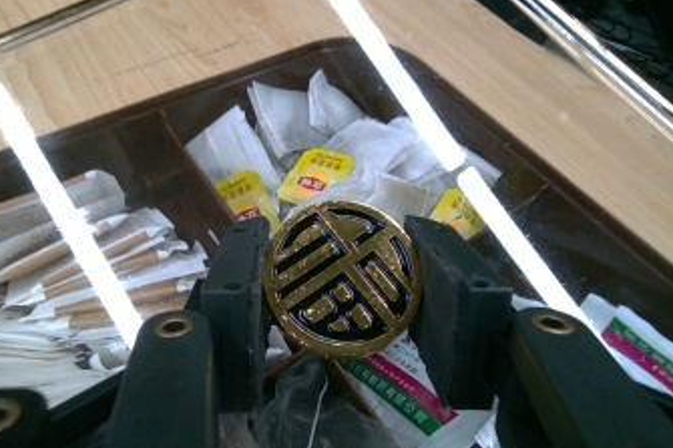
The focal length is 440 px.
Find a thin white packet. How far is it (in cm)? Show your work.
Pixel: (332, 109)
Opposite edges: (308, 89), (344, 125)
Apparent span = sqrt((344 - 308)^2 + (125 - 89)^2) = 51 px
Physical span: about 2.7 cm
Depth = focal length * physical span / apparent span = 440 * 2.7 / 51 = 23.3 cm
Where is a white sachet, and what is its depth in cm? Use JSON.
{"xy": [280, 105], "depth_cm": 21.9}
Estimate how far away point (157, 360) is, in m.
0.060
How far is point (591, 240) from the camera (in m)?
0.184
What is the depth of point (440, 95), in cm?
21.6
